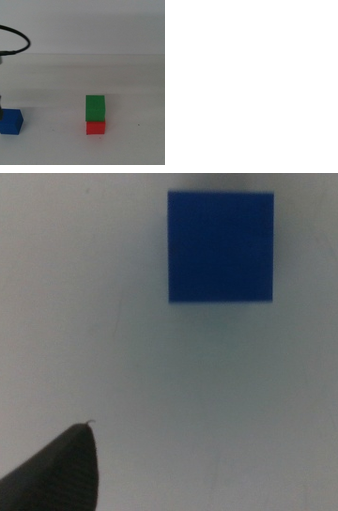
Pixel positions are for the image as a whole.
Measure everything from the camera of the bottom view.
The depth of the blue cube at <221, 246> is 7.8 in.
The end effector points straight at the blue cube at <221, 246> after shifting 0.0 in to the left and 1.5 in up.
